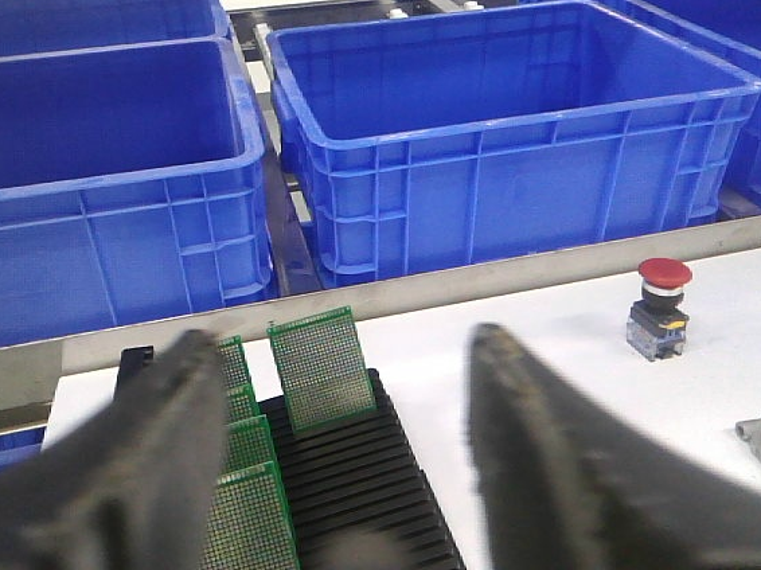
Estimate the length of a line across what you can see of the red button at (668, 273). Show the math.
Real size ≈ 3.8 cm
Edges: (640, 273), (691, 273)
Apparent size = 691 - 640 = 51 px
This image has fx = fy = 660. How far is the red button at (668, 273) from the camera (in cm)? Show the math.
Depth = focal length * real size / apparent size = 660 * 3.8 / 51 = 49.2 cm
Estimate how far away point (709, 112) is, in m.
0.599
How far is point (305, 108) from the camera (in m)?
0.593
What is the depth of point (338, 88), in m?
0.823
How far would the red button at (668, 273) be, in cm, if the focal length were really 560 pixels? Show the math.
Depth = focal length * real size / apparent size = 560 * 3.8 / 51 = 41.7 cm
